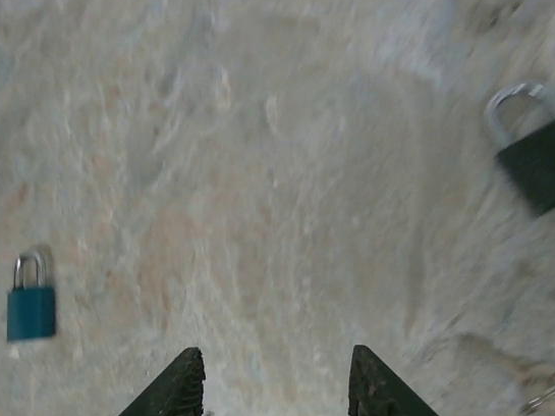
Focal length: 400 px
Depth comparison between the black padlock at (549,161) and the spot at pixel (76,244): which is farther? The spot at pixel (76,244).
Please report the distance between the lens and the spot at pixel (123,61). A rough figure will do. 11 inches.
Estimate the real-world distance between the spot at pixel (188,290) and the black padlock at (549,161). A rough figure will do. 7 inches.
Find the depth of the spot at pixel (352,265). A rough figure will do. 7 inches.
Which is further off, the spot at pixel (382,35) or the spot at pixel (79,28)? The spot at pixel (79,28).
